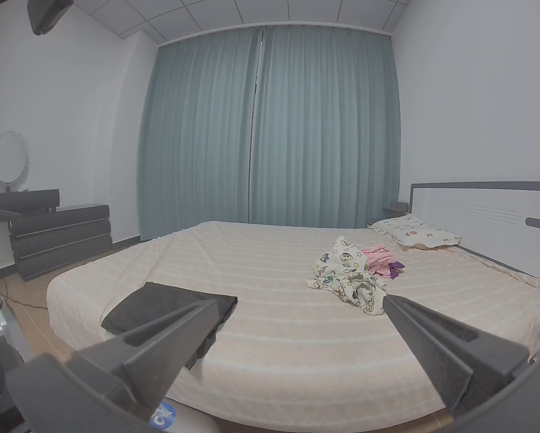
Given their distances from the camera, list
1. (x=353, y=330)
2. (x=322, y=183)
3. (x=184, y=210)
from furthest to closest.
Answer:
(x=184, y=210), (x=322, y=183), (x=353, y=330)

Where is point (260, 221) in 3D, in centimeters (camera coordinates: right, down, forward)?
(-11.0, 6.0, 206.2)

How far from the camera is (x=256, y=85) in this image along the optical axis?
1.834 m

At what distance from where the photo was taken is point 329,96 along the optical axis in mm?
1724

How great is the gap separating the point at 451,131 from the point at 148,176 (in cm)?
329.0

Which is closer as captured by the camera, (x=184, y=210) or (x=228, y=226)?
(x=228, y=226)

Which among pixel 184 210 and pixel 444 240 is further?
pixel 184 210

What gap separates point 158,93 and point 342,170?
2666 millimetres

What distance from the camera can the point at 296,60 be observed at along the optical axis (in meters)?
1.724

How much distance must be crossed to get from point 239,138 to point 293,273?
5.619 feet

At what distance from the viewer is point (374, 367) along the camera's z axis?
269 millimetres

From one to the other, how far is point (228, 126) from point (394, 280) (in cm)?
212.0

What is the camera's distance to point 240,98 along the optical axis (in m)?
1.891

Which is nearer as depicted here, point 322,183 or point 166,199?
point 322,183

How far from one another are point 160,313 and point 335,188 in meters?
1.853

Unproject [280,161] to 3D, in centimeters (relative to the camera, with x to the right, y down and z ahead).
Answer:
(10.6, -59.1, 193.1)

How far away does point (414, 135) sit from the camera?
1.370 meters

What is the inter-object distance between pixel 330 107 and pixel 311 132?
379 mm

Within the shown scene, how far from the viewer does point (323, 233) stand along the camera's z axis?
57.22 inches

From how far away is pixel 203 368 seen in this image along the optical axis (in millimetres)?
306

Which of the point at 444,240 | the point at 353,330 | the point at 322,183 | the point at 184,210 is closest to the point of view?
the point at 353,330

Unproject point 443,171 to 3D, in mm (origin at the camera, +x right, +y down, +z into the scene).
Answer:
(1336, -342, 1013)

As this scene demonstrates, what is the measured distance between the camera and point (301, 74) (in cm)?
174.2
